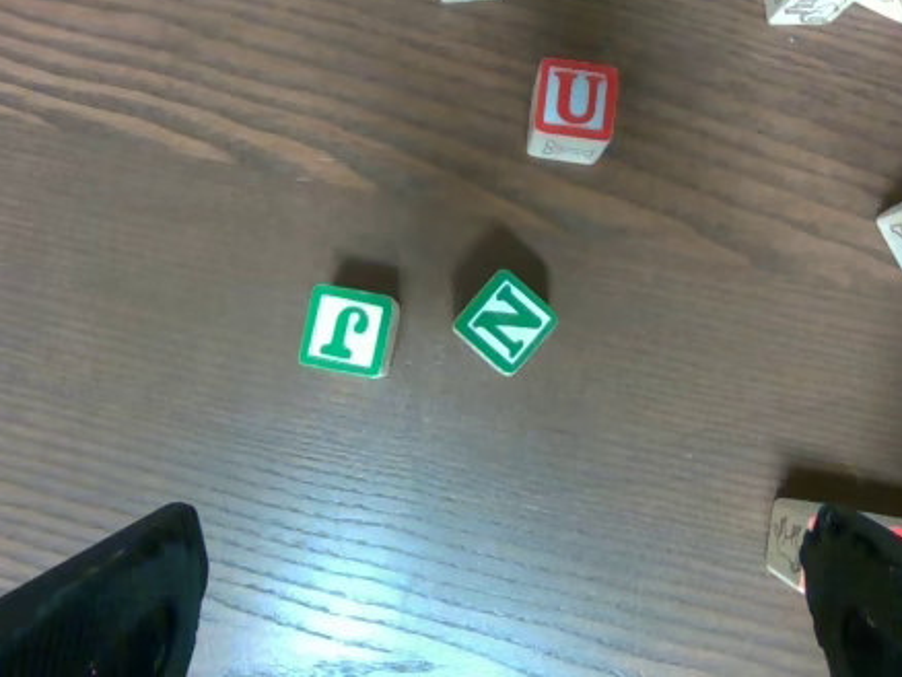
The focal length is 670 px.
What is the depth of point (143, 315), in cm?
26.8
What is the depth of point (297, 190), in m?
0.28
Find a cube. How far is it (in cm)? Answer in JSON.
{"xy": [355, 315], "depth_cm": 24.3}
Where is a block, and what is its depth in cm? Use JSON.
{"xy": [505, 324], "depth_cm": 24.6}
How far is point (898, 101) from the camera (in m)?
0.29
